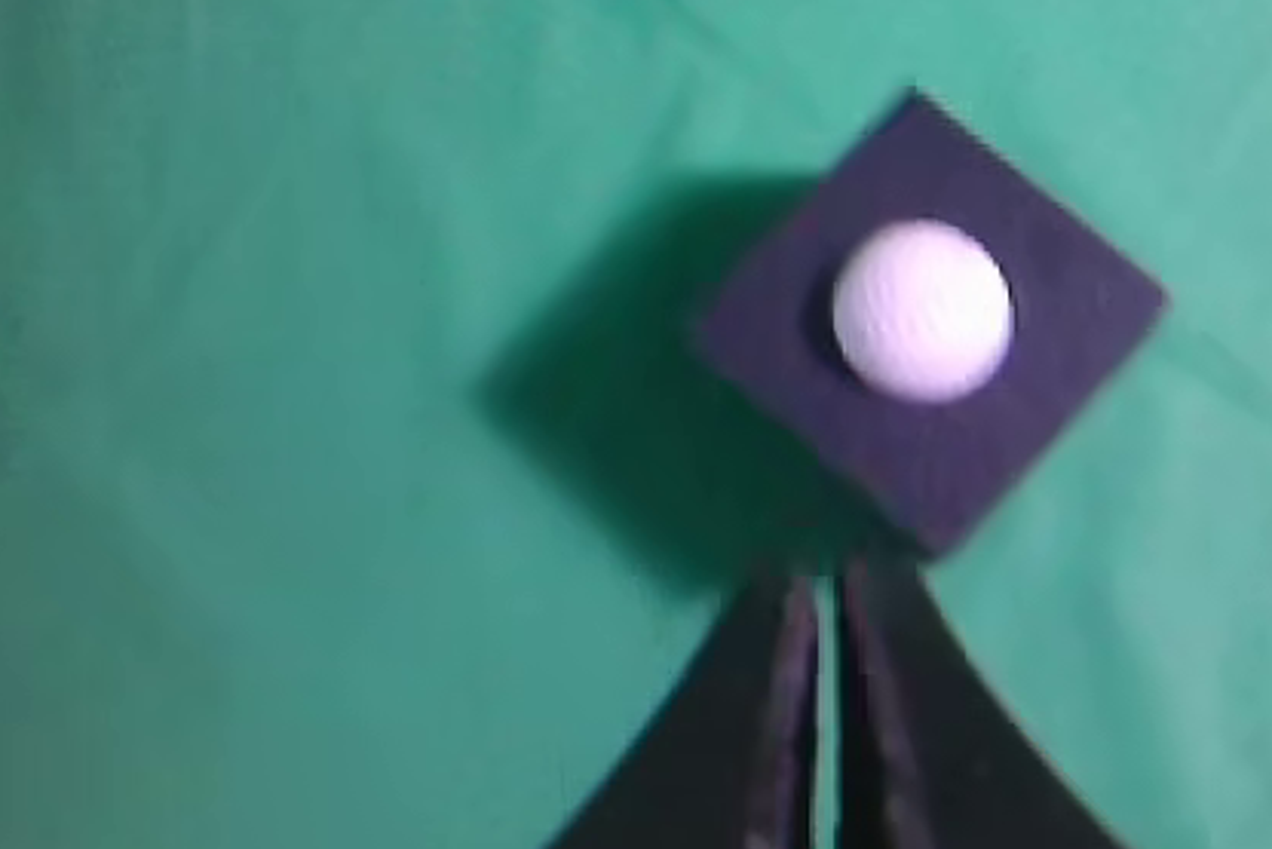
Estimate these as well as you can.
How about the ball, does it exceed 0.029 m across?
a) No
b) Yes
b

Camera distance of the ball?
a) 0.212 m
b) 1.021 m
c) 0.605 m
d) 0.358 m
d

